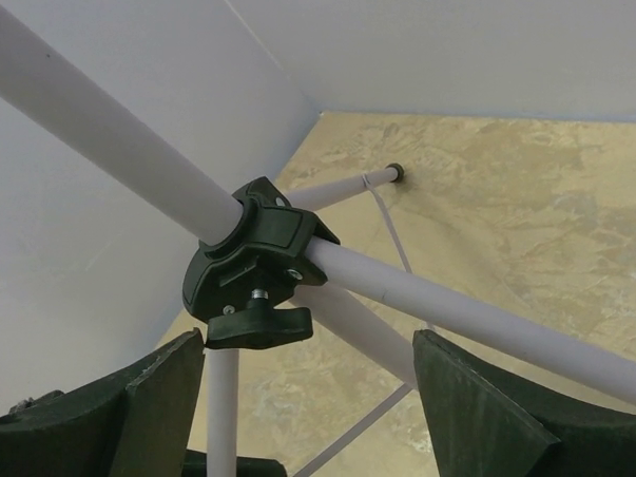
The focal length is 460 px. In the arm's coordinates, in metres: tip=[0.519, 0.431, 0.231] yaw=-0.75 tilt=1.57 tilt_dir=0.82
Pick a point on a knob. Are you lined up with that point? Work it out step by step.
Knob: at (257, 328)
Going straight down, the gripper lands: below the image
Error right in the image ≈ -0.015 m
Error up in the image ≈ 0.007 m
Image right, in the arm's axes = (cos(yaw), sin(yaw)) = (cos(-0.75), sin(-0.75)) = (0.732, -0.682)
Image up, in the arm's axes = (-sin(yaw), cos(yaw)) = (0.682, 0.732)
Move = error right × image right + error up × image up = -0.015 × (0.732, -0.682) + 0.007 × (0.682, 0.732) = (-0.006, 0.015) m
New position = tip + move = (0.519, 0.431) + (-0.006, 0.015) = (0.513, 0.446) m
Distance to move = √((-0.006)² + 0.015²) = 0.016 m
Lined up (within 0.02 m)? 0.016 < 0.02, so yes
